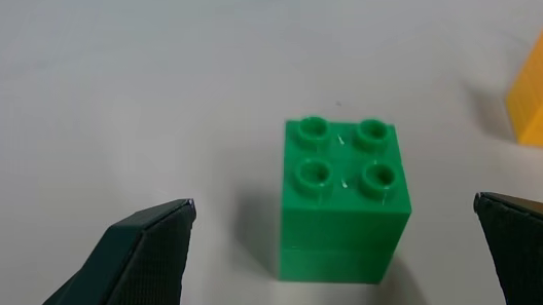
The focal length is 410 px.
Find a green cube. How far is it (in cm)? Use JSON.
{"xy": [344, 193], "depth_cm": 10.2}
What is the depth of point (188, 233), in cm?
9.8
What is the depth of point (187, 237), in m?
0.097
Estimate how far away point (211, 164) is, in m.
0.154
